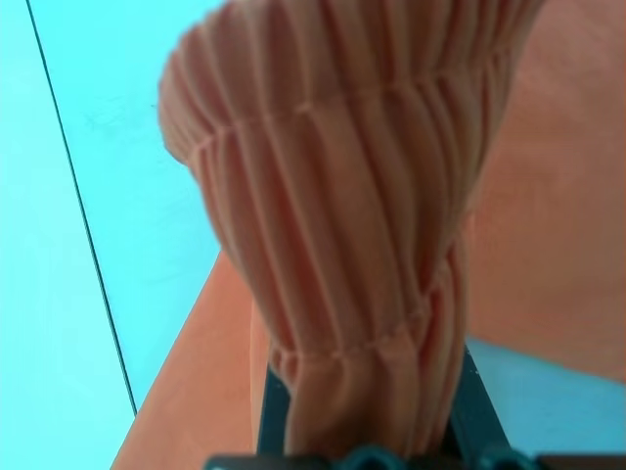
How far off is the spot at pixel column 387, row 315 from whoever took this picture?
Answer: 6.2 centimetres
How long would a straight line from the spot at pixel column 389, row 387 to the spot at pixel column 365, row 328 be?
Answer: 1.1 centimetres
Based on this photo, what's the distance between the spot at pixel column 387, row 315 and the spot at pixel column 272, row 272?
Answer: 2.0 centimetres
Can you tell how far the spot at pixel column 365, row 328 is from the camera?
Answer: 6.1 centimetres
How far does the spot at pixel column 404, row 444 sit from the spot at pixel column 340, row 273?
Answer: 3.1 centimetres
